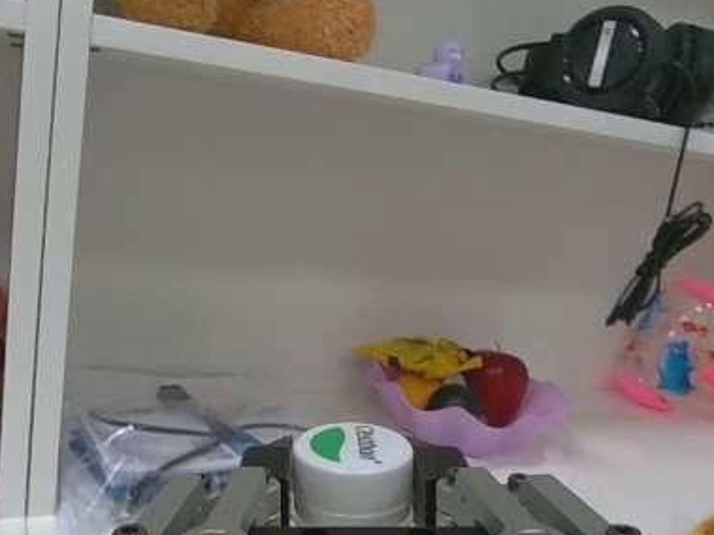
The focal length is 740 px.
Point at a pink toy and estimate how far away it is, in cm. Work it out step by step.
Position in the image: (675, 343)
Endpoints: (679, 279), (684, 394)
Size in pixels = sqrt((684 - 679)^2 + (394 - 279)^2) = 115 px
True size ≈ 15.3 cm
Depth = focal length * true size / size in pixels = 740 * 15.3 / 115 = 98.5 cm
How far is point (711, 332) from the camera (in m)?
0.928
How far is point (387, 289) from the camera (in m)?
0.854
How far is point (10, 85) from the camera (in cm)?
65.4
